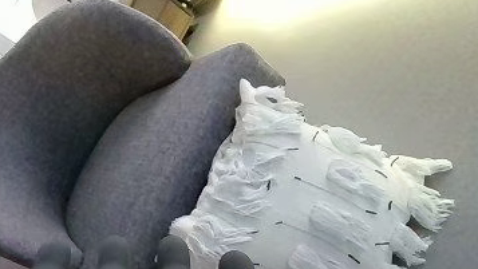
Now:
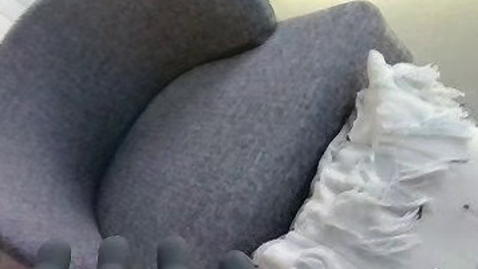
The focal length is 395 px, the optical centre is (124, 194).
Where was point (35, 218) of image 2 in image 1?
[13, 221]
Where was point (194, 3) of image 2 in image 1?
[128, 50]
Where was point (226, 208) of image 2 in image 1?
[151, 197]
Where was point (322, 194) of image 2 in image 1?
[212, 180]
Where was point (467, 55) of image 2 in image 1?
[342, 76]
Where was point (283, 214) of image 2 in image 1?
[192, 199]
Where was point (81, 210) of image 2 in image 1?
[51, 216]
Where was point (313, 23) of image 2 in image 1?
[209, 61]
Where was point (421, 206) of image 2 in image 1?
[269, 181]
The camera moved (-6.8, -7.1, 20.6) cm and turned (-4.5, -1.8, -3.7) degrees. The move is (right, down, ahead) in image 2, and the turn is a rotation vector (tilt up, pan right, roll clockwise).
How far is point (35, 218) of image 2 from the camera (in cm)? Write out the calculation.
Match in image 1: (13, 221)
Lens distortion: small
With the camera's turn undone = (13, 221) rotated by (4.5, 1.8, 3.7) degrees = (26, 183)
Parallax in y = 183 - 218 = -35 px
Pixels from centre = 183 - 194 = -11 px
Depth = (focal length * move down - pixels from centre * move ahead) / parallax = (395 * (-7.1) - (-11) * 20.6) / (-35) = (-2804.5 - (-226.6)) / (-35) = -2577.9 / (-35) = 73.7 cm
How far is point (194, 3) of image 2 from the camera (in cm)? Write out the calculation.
Match in image 1: (128, 50)
Lens distortion: small
With the camera's turn undone = (128, 50) rotated by (4.5, 1.8, 3.7) degrees = (151, 15)
Parallax in x = 151 - 194 = -43 px
Pixels from centre = 151 - 124 = 27 px
Depth = (focal length * move right - pixels from centre * move ahead) / parallax = (395 * (-6.8) - 27 * 20.6) / (-43) = (-2686 - 556.2) / (-43) = -3242.2 / (-43) = 75.4 cm
